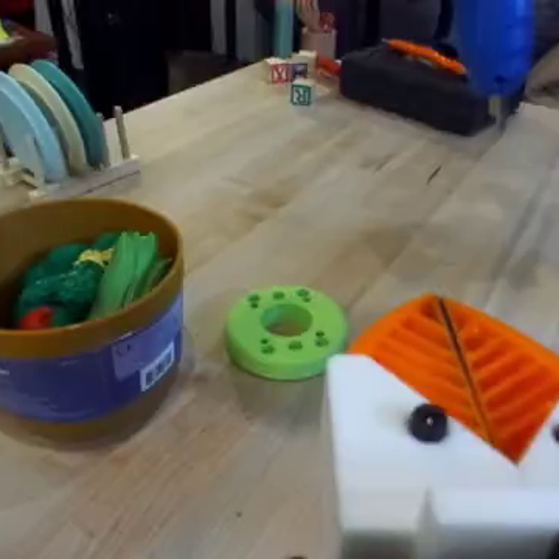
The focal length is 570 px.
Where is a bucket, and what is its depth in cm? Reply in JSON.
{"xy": [75, 379], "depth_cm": 29.8}
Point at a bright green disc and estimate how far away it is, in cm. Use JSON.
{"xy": [284, 326], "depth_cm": 42.7}
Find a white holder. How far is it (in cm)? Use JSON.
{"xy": [16, 173], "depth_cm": 59.7}
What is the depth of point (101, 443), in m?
0.343
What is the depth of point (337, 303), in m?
0.464
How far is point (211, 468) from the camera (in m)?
0.333
